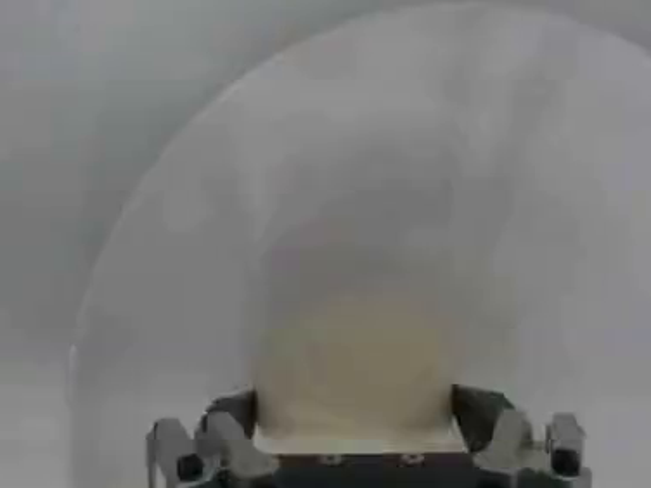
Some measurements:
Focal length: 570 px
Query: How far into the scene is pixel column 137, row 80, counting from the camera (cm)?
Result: 22.3
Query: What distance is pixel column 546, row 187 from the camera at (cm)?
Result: 23.5
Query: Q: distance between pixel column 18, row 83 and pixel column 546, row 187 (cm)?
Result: 21.3
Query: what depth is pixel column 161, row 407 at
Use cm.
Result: 21.6
